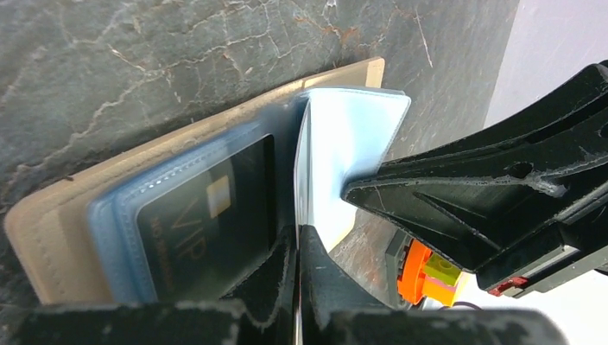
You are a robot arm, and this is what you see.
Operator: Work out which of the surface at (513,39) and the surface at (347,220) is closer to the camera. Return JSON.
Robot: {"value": "surface at (347,220)"}
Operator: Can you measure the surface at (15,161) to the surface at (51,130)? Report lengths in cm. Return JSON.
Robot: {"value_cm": 1}
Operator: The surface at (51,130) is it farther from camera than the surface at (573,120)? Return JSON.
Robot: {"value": false}
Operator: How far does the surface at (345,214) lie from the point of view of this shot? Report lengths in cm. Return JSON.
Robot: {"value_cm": 21}
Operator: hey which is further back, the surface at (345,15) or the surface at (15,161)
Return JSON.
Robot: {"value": "surface at (345,15)"}
